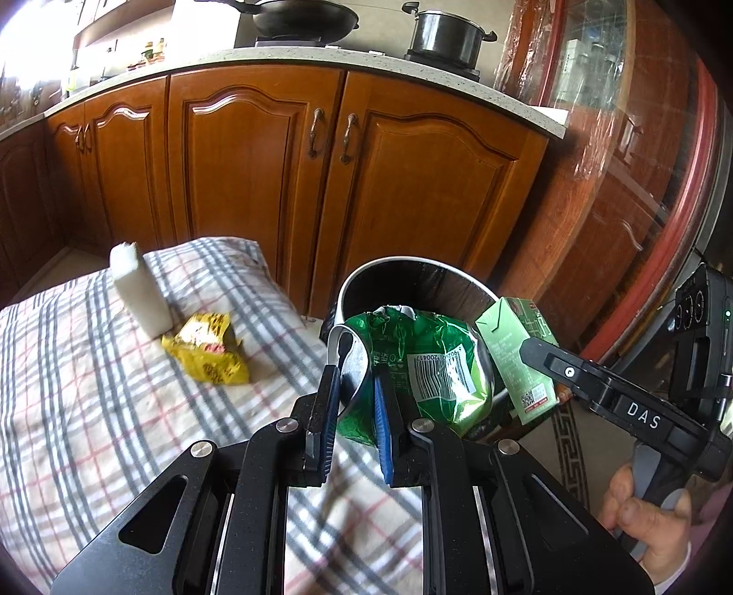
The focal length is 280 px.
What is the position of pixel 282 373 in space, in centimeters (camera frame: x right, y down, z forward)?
(-5.5, 5.7, 21.2)

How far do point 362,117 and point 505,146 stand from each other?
0.304 metres

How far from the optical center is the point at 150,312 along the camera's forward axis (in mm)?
196

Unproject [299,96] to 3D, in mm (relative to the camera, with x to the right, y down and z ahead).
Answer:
(-111, -423, 466)

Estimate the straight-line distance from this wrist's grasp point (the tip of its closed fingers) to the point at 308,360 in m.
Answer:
0.098

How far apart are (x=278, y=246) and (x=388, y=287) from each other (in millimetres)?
462

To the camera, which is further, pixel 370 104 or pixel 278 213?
pixel 278 213

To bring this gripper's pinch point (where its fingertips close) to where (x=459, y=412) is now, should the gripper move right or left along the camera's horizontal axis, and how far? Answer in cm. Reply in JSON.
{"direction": "right", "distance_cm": 4.9}

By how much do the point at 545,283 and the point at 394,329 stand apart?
0.566 meters

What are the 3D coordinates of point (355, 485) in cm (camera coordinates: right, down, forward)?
(0.2, 12.6, 16.5)

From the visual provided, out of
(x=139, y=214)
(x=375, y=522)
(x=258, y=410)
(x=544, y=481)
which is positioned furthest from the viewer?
(x=139, y=214)

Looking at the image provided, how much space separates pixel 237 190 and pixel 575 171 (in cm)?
79.9

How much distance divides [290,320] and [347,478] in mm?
143

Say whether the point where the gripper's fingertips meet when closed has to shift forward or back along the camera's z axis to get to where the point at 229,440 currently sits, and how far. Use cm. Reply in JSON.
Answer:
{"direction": "forward", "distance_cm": 4.0}

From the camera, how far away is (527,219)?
632mm

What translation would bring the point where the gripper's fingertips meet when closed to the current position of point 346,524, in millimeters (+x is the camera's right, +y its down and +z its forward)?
(-4, 106, 7)

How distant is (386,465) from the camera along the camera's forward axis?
0.231ft

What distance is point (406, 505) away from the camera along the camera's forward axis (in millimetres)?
153

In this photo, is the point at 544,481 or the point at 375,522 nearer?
the point at 544,481

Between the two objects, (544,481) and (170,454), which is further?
(170,454)

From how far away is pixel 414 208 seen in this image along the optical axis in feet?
1.981

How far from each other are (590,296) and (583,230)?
0.134 meters

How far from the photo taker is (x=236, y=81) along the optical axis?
443 mm

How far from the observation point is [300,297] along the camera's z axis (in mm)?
828

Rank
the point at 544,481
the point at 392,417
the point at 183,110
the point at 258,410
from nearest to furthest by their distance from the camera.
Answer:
the point at 544,481
the point at 392,417
the point at 258,410
the point at 183,110

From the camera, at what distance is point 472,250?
643 millimetres

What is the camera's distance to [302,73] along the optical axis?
1.412 feet
